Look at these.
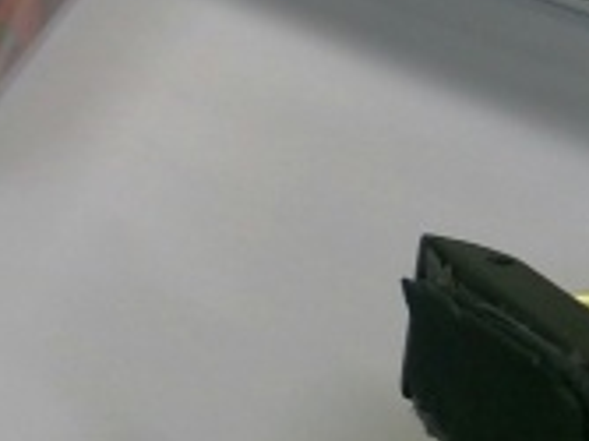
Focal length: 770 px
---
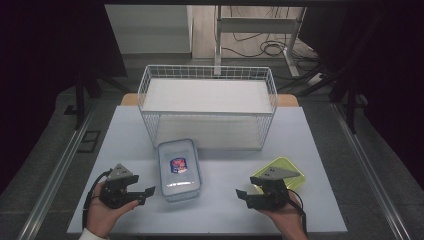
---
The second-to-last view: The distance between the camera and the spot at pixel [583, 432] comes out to 3.0 inches.
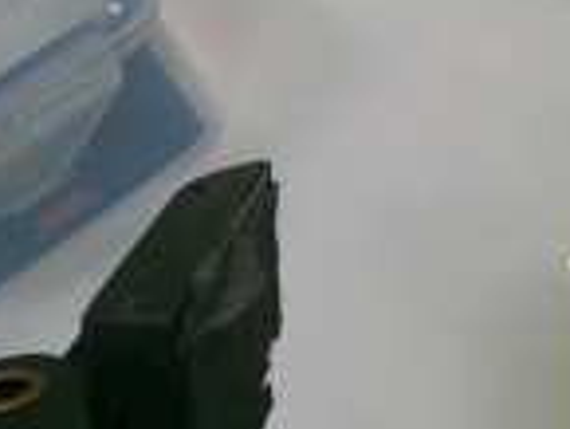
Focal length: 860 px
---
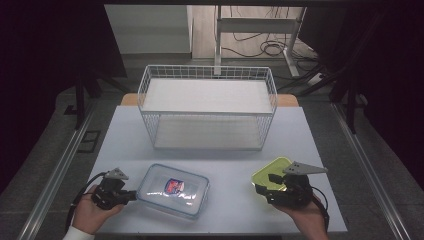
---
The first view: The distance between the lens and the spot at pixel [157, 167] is 8.8 inches.
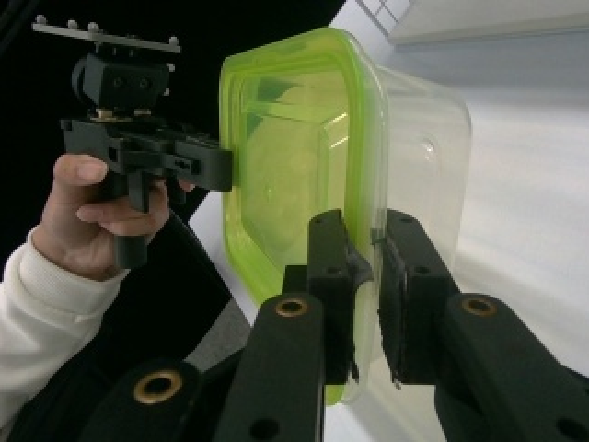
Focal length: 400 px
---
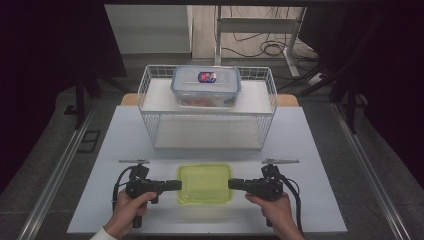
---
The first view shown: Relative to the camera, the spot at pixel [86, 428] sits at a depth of 7.0 inches.
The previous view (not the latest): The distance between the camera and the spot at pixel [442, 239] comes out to 6.6 inches.
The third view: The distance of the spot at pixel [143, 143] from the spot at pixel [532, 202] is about 4.7 inches.
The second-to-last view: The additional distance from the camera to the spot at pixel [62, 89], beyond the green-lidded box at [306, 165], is 31.8 inches.
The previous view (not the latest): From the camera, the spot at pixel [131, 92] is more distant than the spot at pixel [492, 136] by 1.9 inches.
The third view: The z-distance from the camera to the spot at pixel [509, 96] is 10.1 inches.
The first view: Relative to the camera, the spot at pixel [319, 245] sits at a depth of 8.3 inches.
